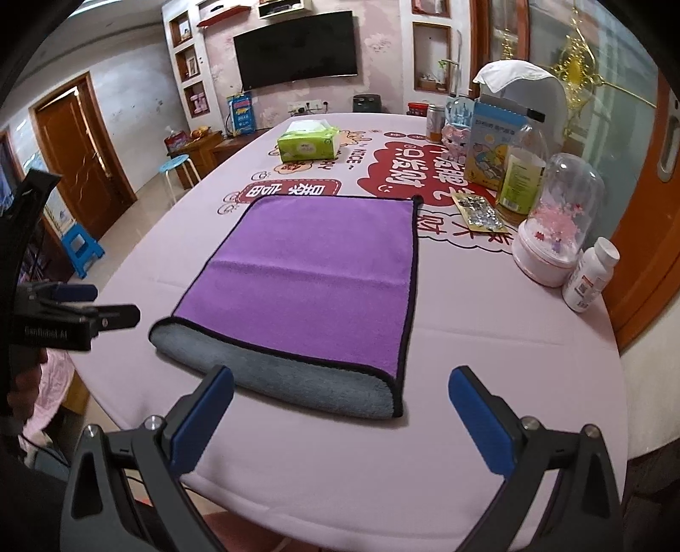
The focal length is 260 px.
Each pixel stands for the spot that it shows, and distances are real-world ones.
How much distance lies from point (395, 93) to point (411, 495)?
238.9 cm

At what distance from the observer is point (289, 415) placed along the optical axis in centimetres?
21.7

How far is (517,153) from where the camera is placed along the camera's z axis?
28.6 centimetres

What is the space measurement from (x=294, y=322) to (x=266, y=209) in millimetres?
248

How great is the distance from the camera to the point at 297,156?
1.822 ft

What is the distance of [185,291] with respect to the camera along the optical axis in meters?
0.328

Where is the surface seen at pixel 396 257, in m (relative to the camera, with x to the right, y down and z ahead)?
(0.070, -0.044, 0.326)

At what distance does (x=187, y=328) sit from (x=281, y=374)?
13.8cm

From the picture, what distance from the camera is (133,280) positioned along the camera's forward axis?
1.176 ft

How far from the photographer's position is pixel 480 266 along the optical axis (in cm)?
31.3

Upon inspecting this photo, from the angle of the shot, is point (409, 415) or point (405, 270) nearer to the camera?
point (409, 415)

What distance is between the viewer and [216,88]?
1806mm

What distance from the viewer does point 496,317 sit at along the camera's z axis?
262 millimetres

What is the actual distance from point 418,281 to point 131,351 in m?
0.397

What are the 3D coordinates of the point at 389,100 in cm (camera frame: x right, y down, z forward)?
(40.0, -161.0, 172.7)

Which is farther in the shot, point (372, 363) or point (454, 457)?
point (372, 363)

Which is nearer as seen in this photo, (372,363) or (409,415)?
(409,415)
